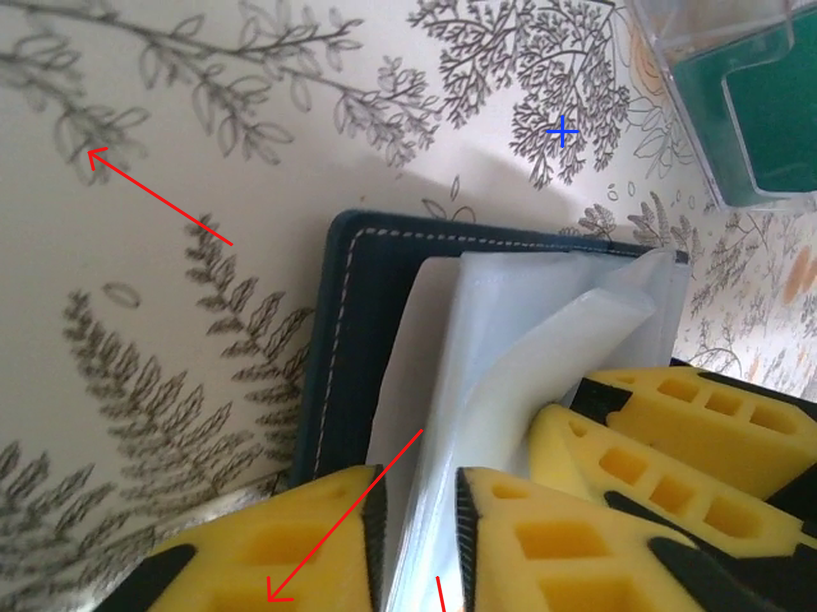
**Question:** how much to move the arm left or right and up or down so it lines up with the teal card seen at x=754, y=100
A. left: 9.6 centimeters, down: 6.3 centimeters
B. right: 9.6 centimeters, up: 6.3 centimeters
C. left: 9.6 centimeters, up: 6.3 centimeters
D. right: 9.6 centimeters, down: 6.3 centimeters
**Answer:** B. right: 9.6 centimeters, up: 6.3 centimeters

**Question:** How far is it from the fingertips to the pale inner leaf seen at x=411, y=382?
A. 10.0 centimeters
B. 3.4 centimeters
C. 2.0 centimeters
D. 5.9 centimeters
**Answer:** C. 2.0 centimeters

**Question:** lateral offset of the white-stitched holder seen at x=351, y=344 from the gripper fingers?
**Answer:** left: 1.3 centimeters

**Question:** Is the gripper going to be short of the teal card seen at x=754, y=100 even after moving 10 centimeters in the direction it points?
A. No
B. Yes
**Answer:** A. No

